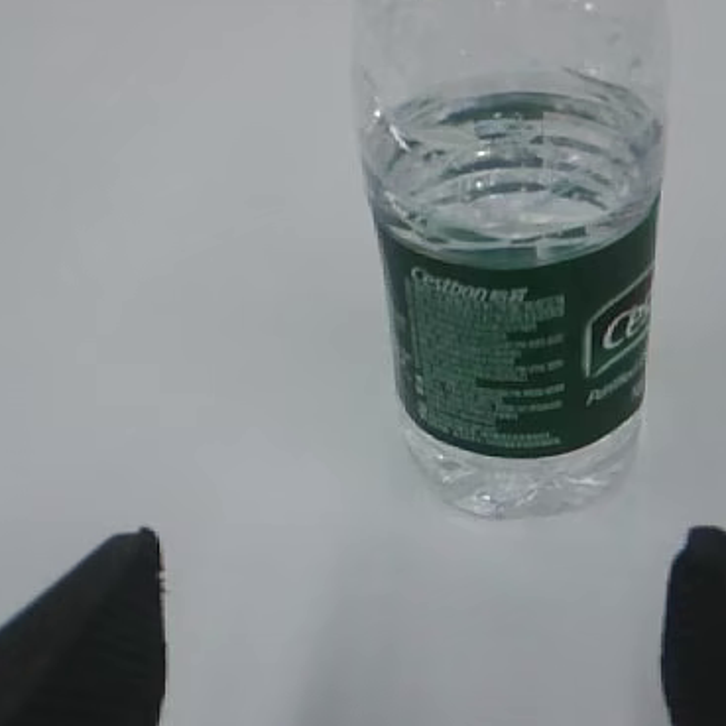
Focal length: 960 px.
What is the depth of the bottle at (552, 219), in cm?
18.4
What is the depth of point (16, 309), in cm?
30.9
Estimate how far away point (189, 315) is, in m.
0.299
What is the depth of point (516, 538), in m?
0.230
